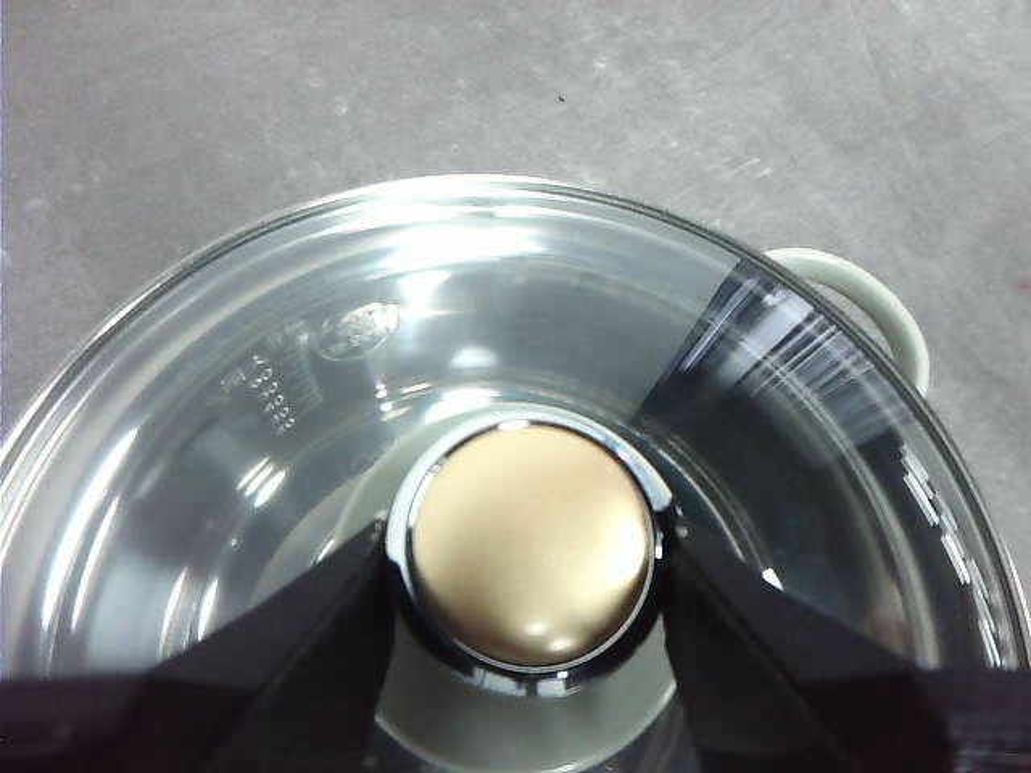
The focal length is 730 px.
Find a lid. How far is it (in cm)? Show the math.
Pixel: (252, 411)
Edges: (15, 431), (931, 418)
Size in the image = √((931 - 15)² + (431 - 418)²) = 916 px
Physical size ≈ 23.4 cm
Depth = focal length × physical size / size in the image = 730 × 23.4 / 916 = 18.6 cm
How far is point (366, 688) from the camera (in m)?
0.105
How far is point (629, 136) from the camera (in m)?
0.421
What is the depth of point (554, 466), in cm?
11.1
